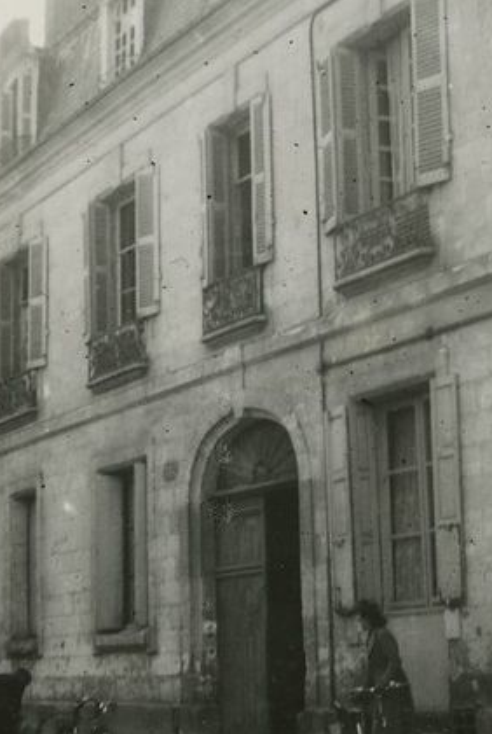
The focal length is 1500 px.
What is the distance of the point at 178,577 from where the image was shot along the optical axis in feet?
50.6

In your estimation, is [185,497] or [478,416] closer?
[478,416]

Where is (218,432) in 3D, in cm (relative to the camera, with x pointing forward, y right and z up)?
(1505, -27, -65)

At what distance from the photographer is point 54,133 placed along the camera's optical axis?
18652mm

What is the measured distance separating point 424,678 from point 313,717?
1.31 meters

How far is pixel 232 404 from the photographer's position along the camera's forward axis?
1470cm

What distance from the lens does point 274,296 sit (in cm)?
1421

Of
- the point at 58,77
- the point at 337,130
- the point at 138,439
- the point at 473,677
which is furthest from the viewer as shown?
the point at 58,77

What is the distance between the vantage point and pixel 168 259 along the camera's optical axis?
52.9 ft

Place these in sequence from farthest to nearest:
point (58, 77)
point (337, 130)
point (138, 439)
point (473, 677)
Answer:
point (58, 77) > point (138, 439) > point (337, 130) > point (473, 677)

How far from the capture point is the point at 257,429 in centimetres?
1487

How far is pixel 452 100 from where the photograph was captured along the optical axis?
12141 mm

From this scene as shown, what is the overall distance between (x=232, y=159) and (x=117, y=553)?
4740mm

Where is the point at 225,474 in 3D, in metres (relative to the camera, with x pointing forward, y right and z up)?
(15.23, -0.20, -1.09)

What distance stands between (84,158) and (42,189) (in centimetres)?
125

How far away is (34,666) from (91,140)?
6.43m

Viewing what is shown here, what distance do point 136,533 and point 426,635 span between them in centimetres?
517

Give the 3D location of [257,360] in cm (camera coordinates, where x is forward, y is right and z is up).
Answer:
(1436, 11, 6)

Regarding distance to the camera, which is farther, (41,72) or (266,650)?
(41,72)

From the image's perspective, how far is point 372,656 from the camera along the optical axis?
11422 millimetres

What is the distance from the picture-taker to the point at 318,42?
545 inches

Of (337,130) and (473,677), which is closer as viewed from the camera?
(473,677)

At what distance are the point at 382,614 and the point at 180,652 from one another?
158 inches
